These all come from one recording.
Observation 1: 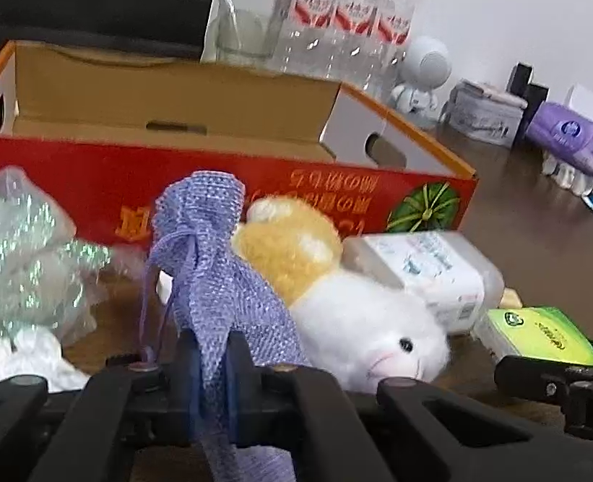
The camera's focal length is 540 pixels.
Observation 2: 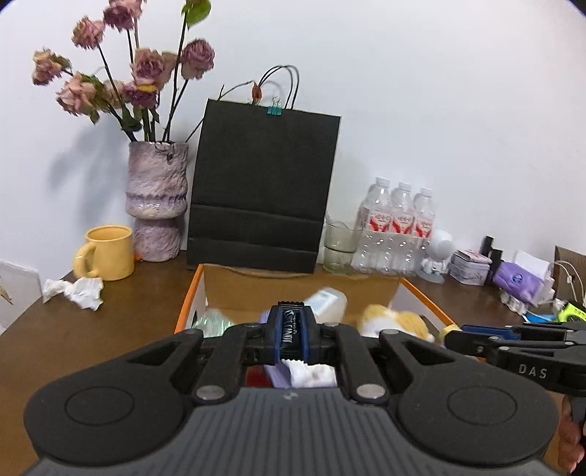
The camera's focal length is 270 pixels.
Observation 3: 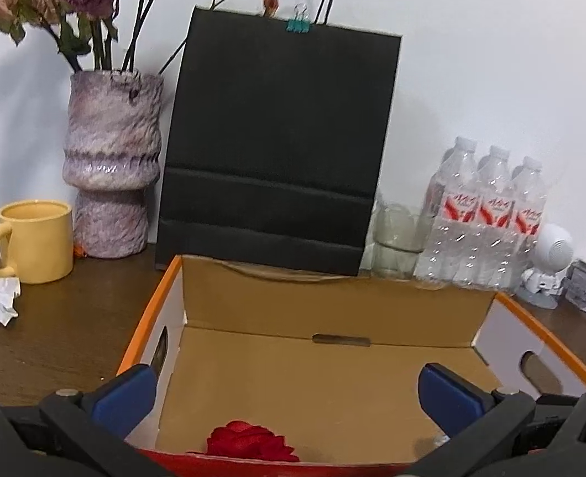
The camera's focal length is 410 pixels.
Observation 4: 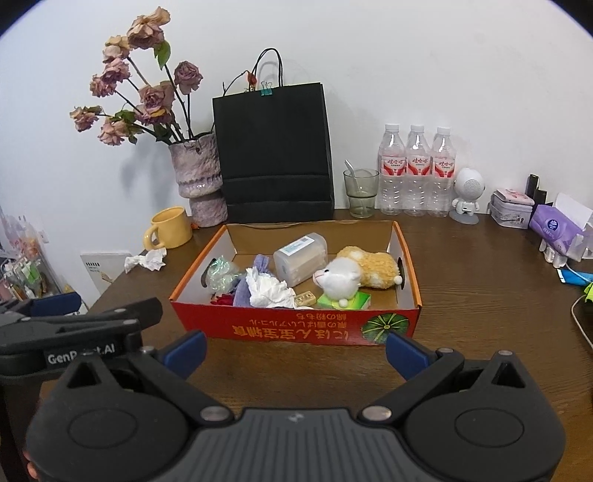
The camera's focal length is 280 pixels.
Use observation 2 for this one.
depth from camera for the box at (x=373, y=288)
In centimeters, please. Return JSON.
{"value_cm": 43.3}

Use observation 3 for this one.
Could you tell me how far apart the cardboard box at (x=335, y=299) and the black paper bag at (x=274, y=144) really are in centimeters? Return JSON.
{"value_cm": 19.8}

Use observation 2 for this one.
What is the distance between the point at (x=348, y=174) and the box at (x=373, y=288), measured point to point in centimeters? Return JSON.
{"value_cm": 29.3}

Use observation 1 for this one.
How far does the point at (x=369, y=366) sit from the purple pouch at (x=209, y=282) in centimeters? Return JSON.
{"value_cm": 10.2}

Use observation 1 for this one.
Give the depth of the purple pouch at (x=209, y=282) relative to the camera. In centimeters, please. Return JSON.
{"value_cm": 13.8}

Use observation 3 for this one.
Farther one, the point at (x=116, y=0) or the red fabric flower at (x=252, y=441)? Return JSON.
{"value": "point at (x=116, y=0)"}

